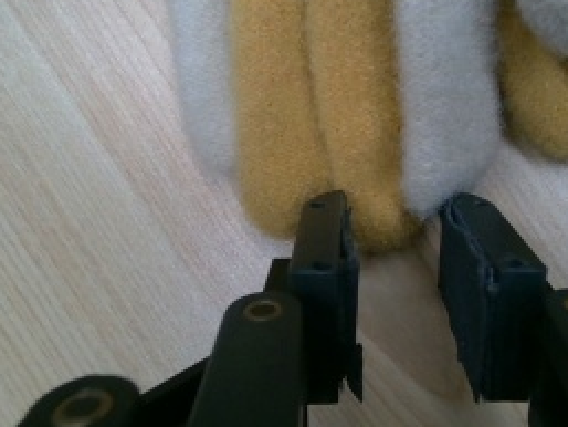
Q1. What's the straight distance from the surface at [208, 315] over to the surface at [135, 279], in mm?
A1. 20 mm

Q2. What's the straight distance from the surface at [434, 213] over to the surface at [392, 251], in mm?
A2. 13 mm

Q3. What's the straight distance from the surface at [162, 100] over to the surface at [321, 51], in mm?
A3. 41 mm

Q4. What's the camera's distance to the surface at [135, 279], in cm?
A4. 12.3 cm

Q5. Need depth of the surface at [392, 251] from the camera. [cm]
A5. 10.8 cm

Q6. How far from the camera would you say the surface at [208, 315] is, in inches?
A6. 4.7 in

